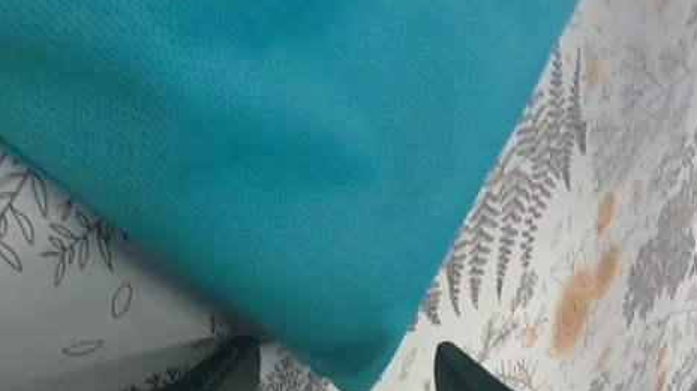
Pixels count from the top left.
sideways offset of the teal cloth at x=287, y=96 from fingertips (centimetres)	left by 1.1
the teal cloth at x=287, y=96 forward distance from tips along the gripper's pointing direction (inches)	0.9
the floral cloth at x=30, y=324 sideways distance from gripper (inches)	left by 2.3
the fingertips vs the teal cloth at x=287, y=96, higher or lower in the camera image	lower
